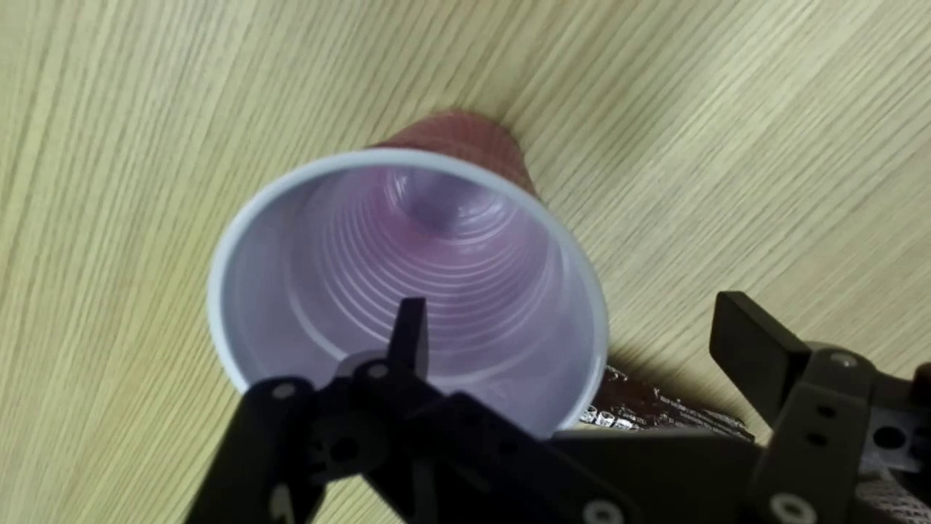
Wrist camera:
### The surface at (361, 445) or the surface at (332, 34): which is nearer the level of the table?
The surface at (332, 34).

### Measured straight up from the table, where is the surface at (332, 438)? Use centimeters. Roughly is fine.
Around 14 centimetres.

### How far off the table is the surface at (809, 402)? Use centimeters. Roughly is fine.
Around 14 centimetres.

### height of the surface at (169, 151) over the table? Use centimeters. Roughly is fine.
Around 0 centimetres.

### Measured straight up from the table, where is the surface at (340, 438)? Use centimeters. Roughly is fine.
Around 14 centimetres.

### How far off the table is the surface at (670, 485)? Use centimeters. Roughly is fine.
Around 16 centimetres.

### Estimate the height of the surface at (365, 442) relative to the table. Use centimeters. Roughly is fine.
Around 14 centimetres.

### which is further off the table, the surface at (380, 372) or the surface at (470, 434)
The surface at (470, 434).

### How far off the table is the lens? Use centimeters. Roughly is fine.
Around 22 centimetres.

